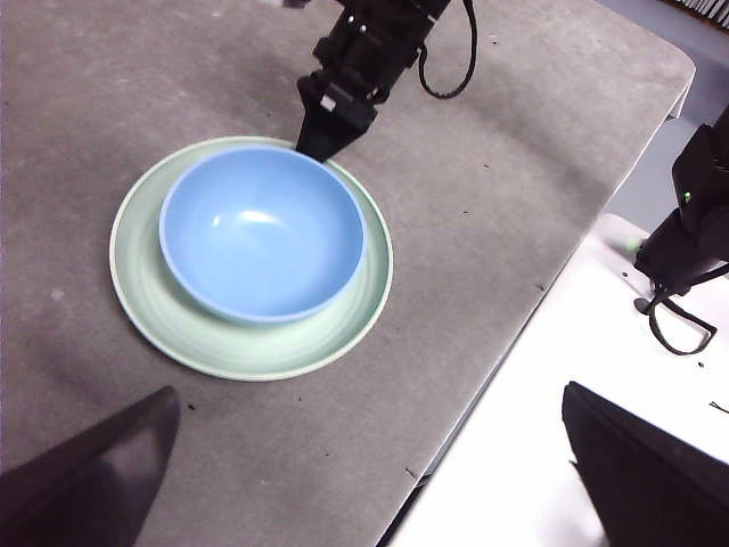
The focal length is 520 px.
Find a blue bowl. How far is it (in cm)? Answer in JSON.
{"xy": [262, 228], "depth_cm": 45.2}
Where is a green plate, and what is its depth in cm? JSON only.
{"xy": [219, 348], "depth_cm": 37.6}
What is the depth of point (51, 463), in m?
0.086
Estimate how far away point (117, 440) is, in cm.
9.6
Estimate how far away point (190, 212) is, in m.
0.408
